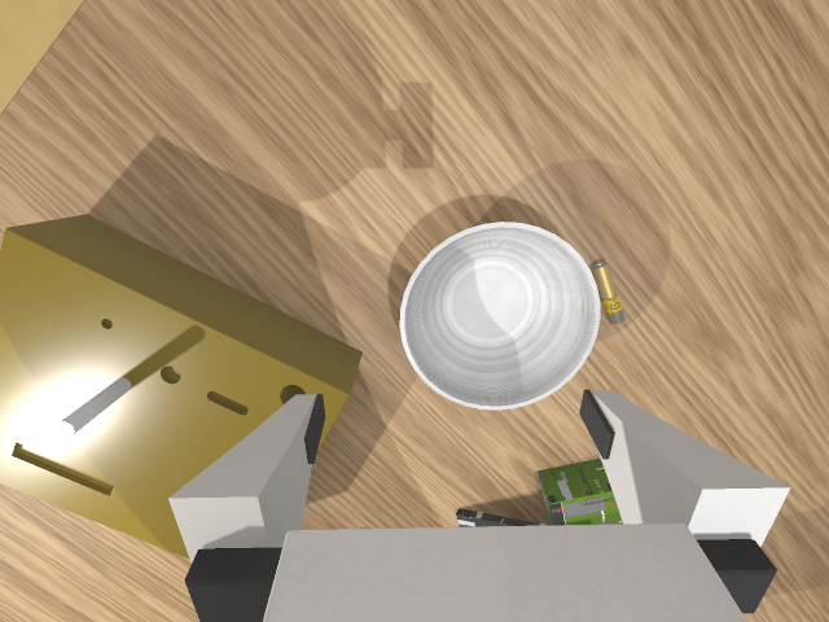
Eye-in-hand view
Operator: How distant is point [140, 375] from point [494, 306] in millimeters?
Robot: 230
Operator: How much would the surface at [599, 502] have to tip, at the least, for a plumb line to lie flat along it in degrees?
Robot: 90
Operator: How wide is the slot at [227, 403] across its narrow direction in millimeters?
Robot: 7
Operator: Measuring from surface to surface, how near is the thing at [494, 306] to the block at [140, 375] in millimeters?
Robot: 38
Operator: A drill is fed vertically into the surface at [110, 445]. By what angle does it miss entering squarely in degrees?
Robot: 0
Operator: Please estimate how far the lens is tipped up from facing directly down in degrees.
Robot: 19
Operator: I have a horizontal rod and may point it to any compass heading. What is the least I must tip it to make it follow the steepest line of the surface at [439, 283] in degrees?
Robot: 41
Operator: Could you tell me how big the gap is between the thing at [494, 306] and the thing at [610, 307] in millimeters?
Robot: 25
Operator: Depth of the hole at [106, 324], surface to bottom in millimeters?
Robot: 4
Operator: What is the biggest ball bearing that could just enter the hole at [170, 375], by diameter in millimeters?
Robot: 12
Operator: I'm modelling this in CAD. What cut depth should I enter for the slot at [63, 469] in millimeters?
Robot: 5
